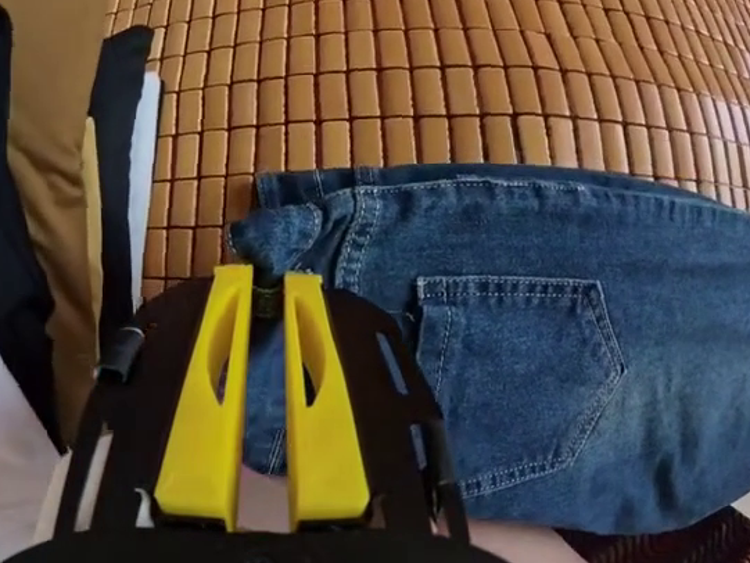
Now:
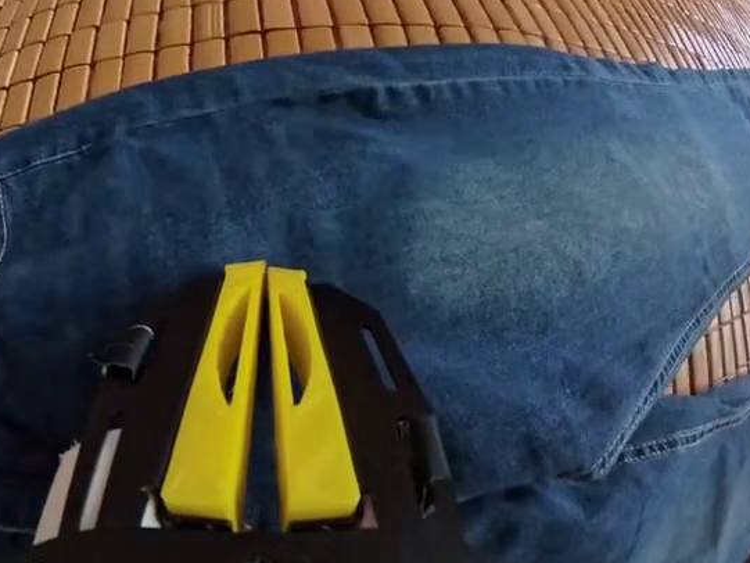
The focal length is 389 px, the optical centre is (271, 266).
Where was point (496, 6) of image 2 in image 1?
out of view
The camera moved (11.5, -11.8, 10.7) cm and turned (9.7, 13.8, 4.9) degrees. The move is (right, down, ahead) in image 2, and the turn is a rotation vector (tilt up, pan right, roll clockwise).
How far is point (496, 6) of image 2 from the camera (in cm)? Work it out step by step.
Same point in image 1: out of view, so can't triangulate
Estimated depth ≈ 24.3 cm
